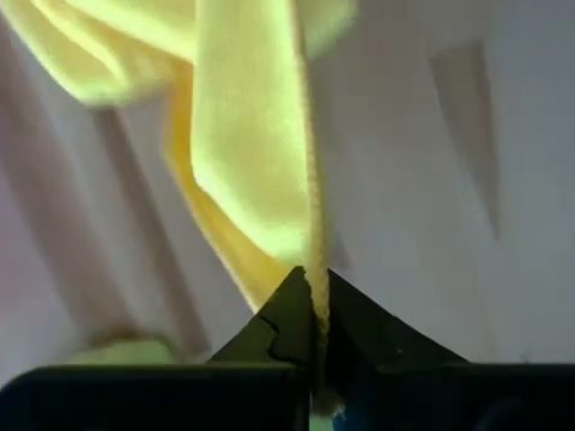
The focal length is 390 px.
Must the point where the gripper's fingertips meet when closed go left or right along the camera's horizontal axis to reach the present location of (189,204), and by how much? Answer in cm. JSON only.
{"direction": "left", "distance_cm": 6.8}

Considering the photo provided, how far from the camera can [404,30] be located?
0.704 feet

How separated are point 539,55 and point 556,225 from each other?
9.7 cm

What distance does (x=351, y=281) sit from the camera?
24.0cm

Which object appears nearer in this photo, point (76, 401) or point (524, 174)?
point (76, 401)

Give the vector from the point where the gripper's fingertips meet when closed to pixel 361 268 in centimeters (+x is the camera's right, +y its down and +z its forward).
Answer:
(3.6, 1.3, 12.9)

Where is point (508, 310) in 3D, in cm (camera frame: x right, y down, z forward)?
(13.6, 5.9, 23.8)

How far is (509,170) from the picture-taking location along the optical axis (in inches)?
8.81

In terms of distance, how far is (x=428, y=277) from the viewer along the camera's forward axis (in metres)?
0.24

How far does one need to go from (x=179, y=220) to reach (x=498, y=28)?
21.3cm

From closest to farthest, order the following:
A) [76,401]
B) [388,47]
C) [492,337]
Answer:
[76,401] < [388,47] < [492,337]

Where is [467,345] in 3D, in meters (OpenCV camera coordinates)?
(0.113, 0.082, 0.243)

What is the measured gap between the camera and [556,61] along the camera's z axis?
213 millimetres

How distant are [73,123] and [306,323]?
0.22 metres

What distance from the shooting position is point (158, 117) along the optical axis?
0.23 m

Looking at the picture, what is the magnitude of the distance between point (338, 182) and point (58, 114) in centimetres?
17.5

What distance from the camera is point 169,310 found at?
25.1 centimetres

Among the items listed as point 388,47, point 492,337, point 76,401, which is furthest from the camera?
point 492,337

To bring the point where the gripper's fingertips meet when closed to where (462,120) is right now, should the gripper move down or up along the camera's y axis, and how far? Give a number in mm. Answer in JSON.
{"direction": "up", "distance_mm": 74}

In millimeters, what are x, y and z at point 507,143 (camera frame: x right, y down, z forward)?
(125, -41, 221)

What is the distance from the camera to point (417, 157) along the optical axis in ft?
0.74

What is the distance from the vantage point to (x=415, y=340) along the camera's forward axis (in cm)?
6.5

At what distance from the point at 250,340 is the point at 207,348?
8.12 inches

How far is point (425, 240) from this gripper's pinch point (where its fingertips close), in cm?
14.4

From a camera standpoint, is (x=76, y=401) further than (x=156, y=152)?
No

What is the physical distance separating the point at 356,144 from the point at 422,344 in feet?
0.57
